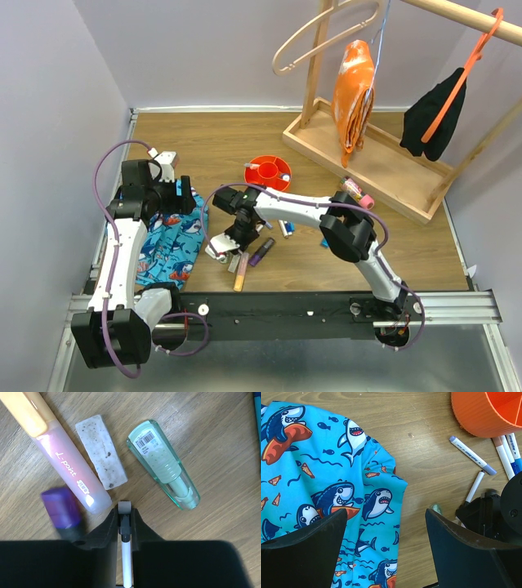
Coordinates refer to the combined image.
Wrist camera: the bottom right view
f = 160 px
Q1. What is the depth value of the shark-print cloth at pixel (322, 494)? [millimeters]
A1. 236 mm

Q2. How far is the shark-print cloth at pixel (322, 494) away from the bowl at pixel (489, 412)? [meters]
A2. 0.268 m

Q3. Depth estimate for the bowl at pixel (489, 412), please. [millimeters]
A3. 224 mm

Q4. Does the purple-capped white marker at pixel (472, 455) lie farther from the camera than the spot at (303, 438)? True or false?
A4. True

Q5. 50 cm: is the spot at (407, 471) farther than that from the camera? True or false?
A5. False

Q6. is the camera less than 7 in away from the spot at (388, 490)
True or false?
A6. False

